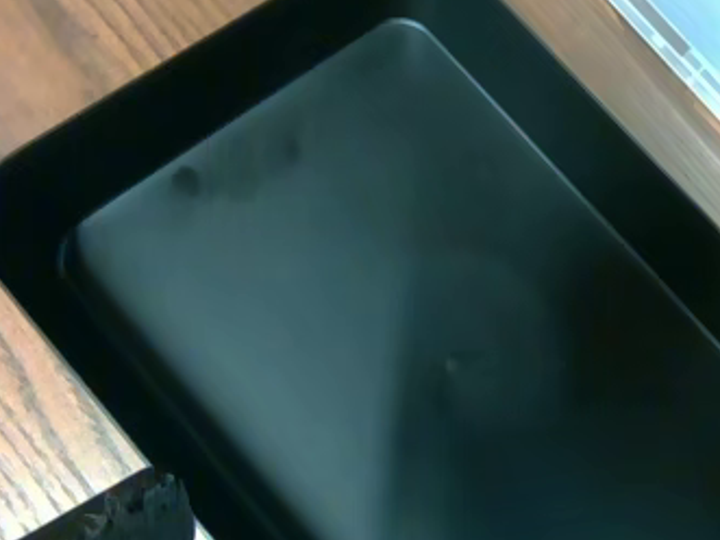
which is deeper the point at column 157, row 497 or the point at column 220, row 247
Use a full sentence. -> Between the point at column 220, row 247 and the point at column 157, row 497, the one that lies farther from the camera is the point at column 220, row 247.
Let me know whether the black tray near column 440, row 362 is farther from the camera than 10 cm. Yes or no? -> Yes
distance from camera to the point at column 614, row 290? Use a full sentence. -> From where the picture was taken, the point at column 614, row 290 is about 26.2 cm away.
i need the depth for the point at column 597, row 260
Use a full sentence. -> The point at column 597, row 260 appears at a camera distance of 26.5 cm.
